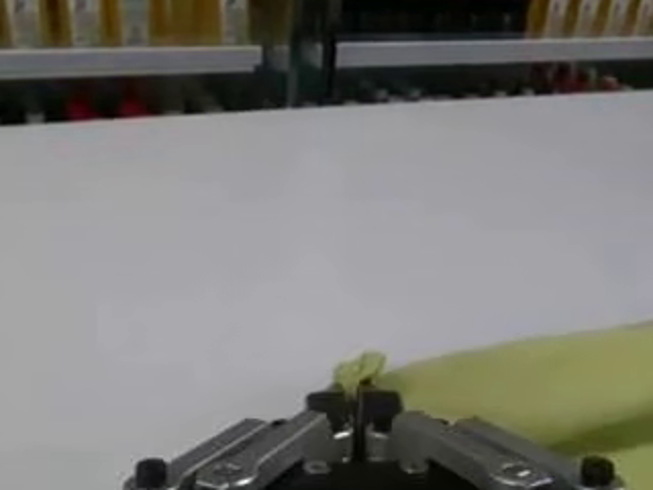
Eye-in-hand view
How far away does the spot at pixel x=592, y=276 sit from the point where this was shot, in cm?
Roughly 36.1 centimeters.
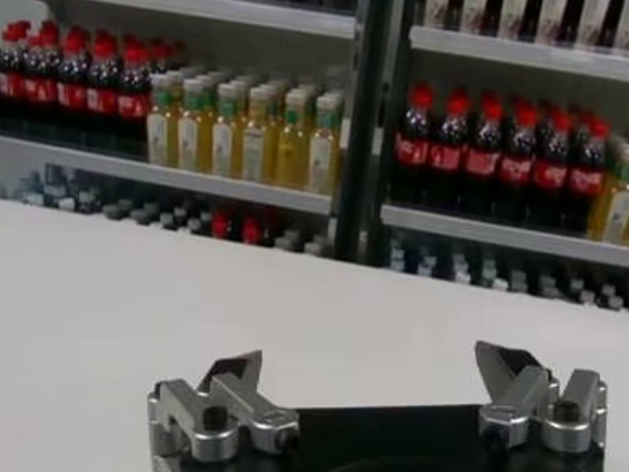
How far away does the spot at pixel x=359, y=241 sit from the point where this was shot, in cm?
Roughly 105.6 centimeters.
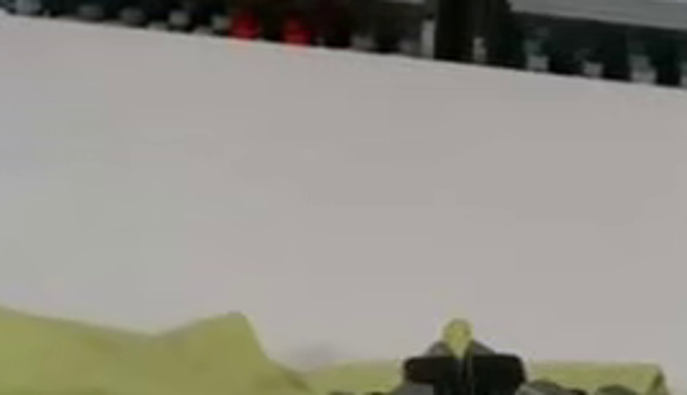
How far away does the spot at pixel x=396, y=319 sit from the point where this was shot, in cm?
Roughly 35.3 centimeters.
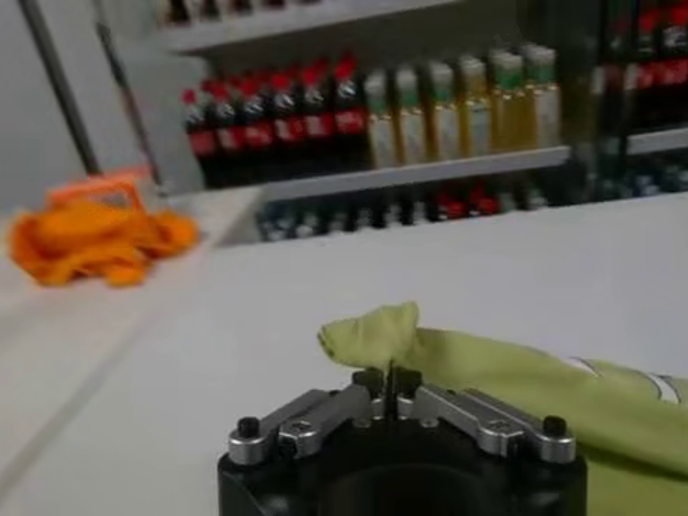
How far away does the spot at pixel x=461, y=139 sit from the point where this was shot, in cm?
Roughly 103.6 centimeters.
